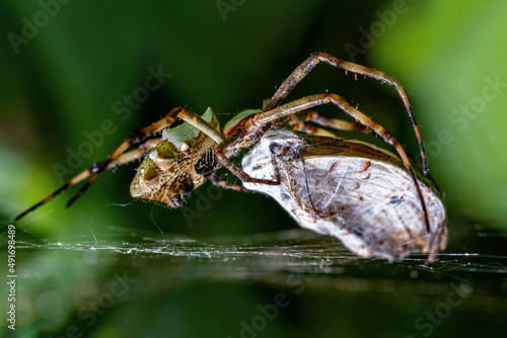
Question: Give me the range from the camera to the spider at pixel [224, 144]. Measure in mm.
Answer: 49 millimeters

